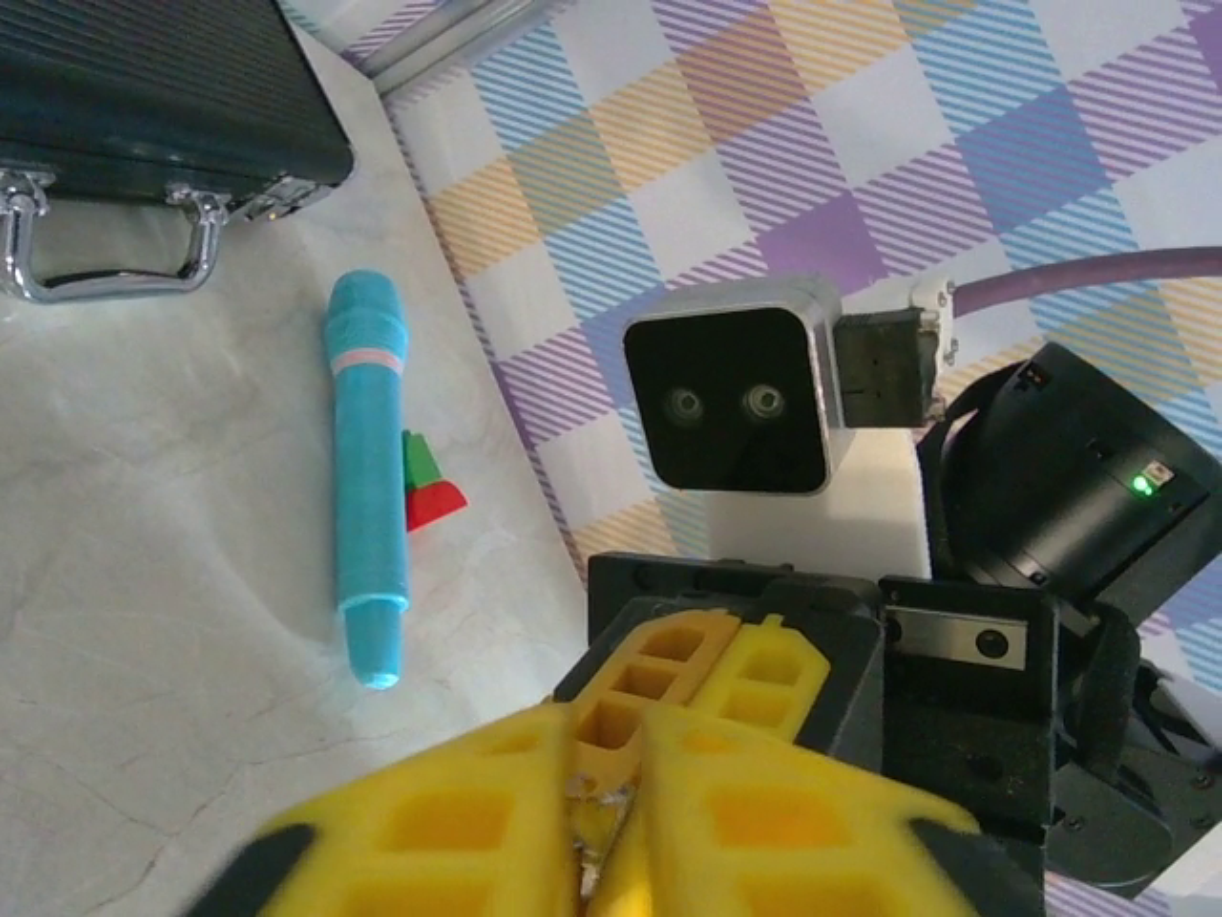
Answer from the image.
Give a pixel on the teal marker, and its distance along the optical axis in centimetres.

[369, 497], 36.3 cm

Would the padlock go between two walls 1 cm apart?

This image doesn't seem to have a padlock in it.

